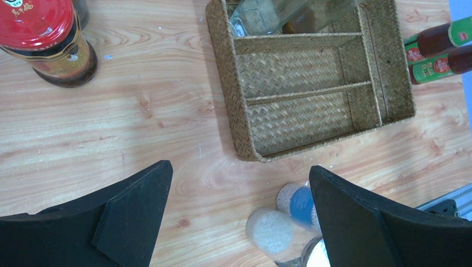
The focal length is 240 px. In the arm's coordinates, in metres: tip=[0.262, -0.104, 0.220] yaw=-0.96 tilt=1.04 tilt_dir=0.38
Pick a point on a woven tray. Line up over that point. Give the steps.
Woven tray: pixel (305, 82)
Spot straight below the gripper: (186, 164)
Error right in the picture ~ 0.204 m
Error up in the picture ~ 0.150 m
Picture right, in the arm's axes = (cos(yaw), sin(yaw)) = (cos(-0.96), sin(-0.96)) = (0.574, -0.819)
Picture up, in the arm's axes = (-sin(yaw), cos(yaw)) = (0.819, 0.574)
Move = error right * picture right + error up * picture up = 0.204 * (0.574, -0.819) + 0.150 * (0.819, 0.574) = (0.240, -0.081) m
New position = tip + move = (0.262, -0.104) + (0.240, -0.081) = (0.502, -0.185) m
Length of the move = sqrt(0.240**2 + (-0.081)**2) = 0.253 m
Lined up to begin with (within 0.02 m)? 0.253 >= 0.02, so no
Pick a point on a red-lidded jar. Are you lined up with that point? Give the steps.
Red-lidded jar: pixel (42, 38)
Spot straight below the gripper: (186, 164)
Error right in the picture ~ -0.133 m
Error up in the picture ~ 0.091 m
Picture right, in the arm's axes = (cos(yaw), sin(yaw)) = (cos(-0.96), sin(-0.96)) = (0.574, -0.819)
Picture up, in the arm's axes = (-sin(yaw), cos(yaw)) = (0.819, 0.574)
Move = error right * picture right + error up * picture up = -0.133 * (0.574, -0.819) + 0.091 * (0.819, 0.574) = (-0.002, 0.161) m
New position = tip + move = (0.262, -0.104) + (-0.002, 0.161) = (0.260, 0.057) m
Length of the move = sqrt((-0.002)**2 + 0.161**2) = 0.161 m
Lined up (within 0.02 m)? 0.161 >= 0.02, so no
